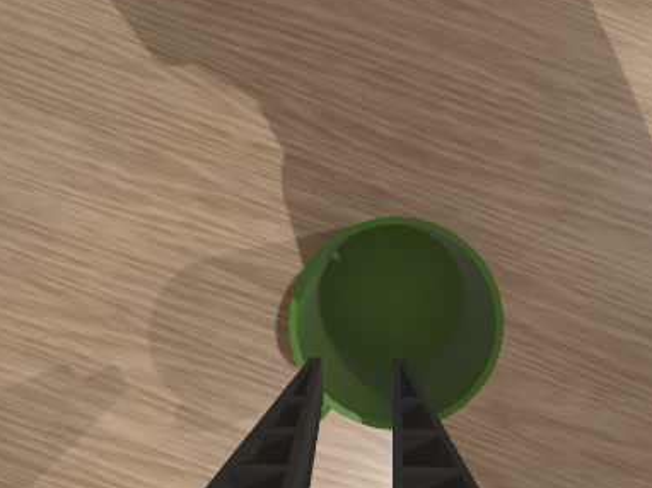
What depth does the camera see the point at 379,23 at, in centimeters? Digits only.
30.9
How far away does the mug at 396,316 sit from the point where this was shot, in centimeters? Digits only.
30.9
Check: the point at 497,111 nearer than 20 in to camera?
yep
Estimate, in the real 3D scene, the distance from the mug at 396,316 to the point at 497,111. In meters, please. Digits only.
0.125
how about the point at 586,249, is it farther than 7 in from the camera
yep
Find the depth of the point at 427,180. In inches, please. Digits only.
12.2
